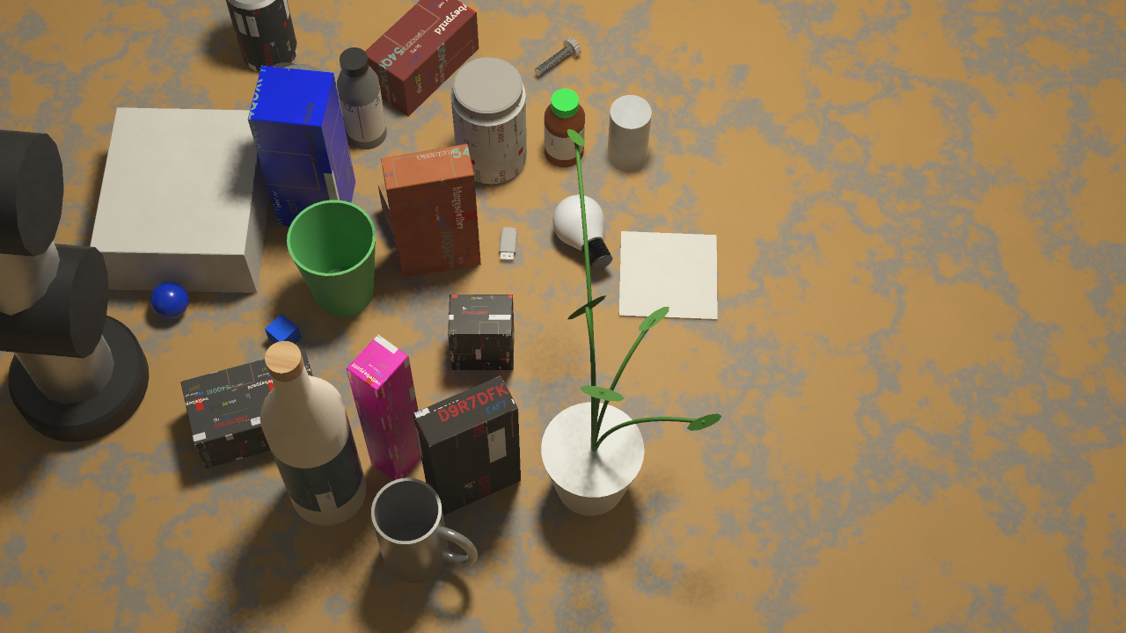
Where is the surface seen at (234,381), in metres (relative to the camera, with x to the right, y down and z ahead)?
(-0.329, 0.066, 1.516)

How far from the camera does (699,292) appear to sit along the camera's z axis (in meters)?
1.637

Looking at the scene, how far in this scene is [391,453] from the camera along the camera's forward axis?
146.0cm

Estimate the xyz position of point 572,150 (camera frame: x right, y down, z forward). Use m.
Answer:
(0.010, -0.185, 1.688)

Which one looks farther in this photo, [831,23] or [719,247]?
[831,23]

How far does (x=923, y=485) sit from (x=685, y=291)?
0.322 meters

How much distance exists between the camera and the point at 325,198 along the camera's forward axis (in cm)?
161.1

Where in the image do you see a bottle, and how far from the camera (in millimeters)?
(310,440), 1340 millimeters

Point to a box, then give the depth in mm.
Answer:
(433, 210), 1538 mm

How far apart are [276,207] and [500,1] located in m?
0.398

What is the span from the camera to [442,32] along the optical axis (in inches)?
67.63

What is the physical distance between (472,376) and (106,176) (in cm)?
44.3

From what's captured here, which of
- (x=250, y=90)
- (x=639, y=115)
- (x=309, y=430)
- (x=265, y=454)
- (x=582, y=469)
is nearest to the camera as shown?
(x=309, y=430)

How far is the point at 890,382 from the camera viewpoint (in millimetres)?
1592

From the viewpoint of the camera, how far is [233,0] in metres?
1.669

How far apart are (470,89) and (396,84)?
0.142 m

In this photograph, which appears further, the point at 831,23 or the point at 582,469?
the point at 831,23

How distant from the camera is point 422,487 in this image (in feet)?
4.661

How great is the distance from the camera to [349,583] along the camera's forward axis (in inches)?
58.40
